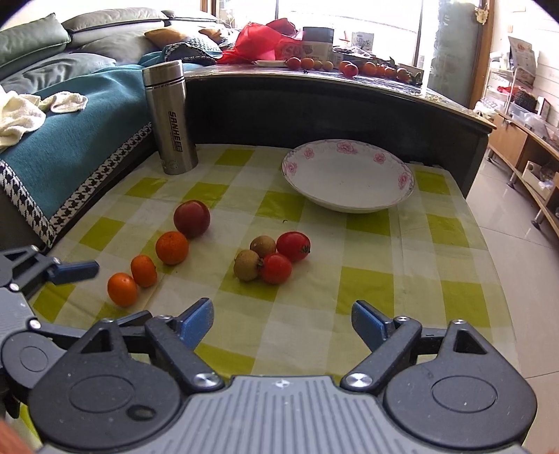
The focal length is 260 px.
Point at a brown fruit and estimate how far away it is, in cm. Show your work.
Pixel: (262, 244)
Endpoints: (253, 250), (274, 240)
Size in the image = √((274 − 253)² + (250 − 240)²) = 23 px
Actual size ≈ 2.3 cm
Depth = focal length × actual size / size in the image = 260 × 2.3 / 23 = 26.0 cm
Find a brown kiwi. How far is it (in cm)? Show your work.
Pixel: (247, 261)
Endpoints: (242, 280), (250, 250)
Size in the image = √((250 − 242)² + (280 − 250)²) = 31 px
Actual size ≈ 3.0 cm
Depth = focal length × actual size / size in the image = 260 × 3.0 / 31 = 25.2 cm
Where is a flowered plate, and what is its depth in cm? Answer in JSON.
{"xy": [344, 175], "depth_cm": 37.0}
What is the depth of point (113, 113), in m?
0.340
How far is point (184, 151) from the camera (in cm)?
38.3
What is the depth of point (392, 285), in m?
0.243
